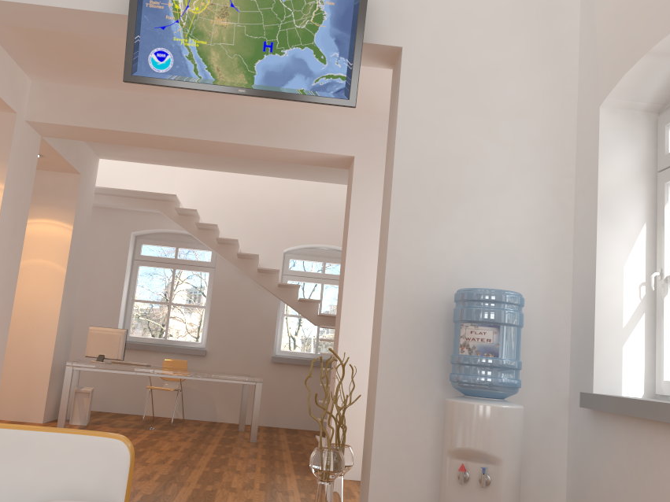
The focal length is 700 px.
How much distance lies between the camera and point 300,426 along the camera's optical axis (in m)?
10.2

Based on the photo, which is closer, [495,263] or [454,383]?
[454,383]

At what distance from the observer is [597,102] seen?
4.08 meters

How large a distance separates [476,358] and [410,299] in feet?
1.94

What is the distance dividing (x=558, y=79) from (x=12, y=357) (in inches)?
267

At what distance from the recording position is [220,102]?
22.0 feet

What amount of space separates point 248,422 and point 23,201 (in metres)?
4.87

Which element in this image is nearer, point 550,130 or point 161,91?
point 550,130

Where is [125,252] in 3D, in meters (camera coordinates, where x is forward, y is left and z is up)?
(10.30, 3.12, -0.03)

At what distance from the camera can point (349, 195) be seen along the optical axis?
682 centimetres

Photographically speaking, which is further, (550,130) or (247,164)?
(247,164)

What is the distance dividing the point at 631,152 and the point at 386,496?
239cm

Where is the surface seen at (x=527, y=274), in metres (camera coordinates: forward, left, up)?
(4.19, -1.14, -0.14)

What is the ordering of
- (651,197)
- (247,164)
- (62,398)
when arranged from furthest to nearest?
(247,164)
(62,398)
(651,197)

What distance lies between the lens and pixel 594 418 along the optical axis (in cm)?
377

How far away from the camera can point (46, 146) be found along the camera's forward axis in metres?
7.35

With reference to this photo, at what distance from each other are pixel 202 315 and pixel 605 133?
9.34 metres

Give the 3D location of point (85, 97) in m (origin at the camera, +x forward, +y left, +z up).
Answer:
(6.57, 2.39, 1.47)

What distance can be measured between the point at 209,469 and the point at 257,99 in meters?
3.39

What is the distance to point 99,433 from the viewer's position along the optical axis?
2.85m

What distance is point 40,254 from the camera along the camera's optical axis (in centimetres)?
831

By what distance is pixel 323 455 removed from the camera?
3908mm

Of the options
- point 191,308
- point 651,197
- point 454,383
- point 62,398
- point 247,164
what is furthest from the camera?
point 191,308
